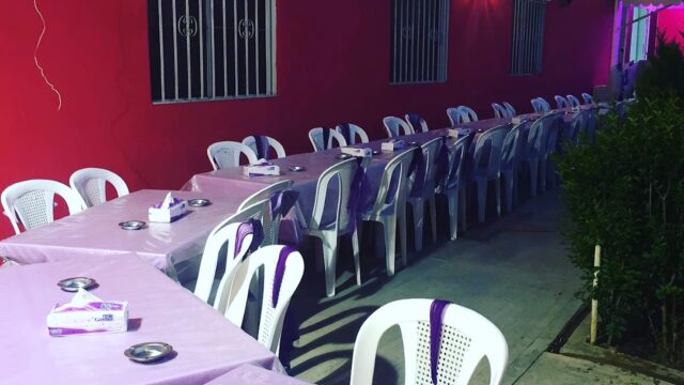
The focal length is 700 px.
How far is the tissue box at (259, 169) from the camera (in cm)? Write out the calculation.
Opposite edges: (243, 170), (280, 170)
Actual size ≈ 22.6 cm
Size in the image = 280 − 243 = 37 px
Distance = focal length × actual size / size in the image = 700 × 22.6 / 37 = 427.6 cm
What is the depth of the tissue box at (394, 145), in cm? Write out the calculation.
Opposite edges: (380, 147), (405, 142)
Actual size ≈ 19.1 cm
Size in the image = √((405 − 380)² + (147 − 142)²) = 25 px
Distance = focal length × actual size / size in the image = 700 × 19.1 / 25 = 534.8 cm
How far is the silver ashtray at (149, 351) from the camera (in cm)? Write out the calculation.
Opposite edges: (124, 355), (173, 349)
Actual size ≈ 11.8 cm
Size in the image = √((173 − 124)² + (355 − 349)²) = 49 px
Distance = focal length × actual size / size in the image = 700 × 11.8 / 49 = 168.6 cm
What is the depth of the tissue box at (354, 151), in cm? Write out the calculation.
Opposite edges: (340, 151), (372, 152)
Actual size ≈ 22.9 cm
Size in the image = √((372 − 340)² + (152 − 151)²) = 32 px
Distance = focal length × actual size / size in the image = 700 × 22.9 / 32 = 500.9 cm
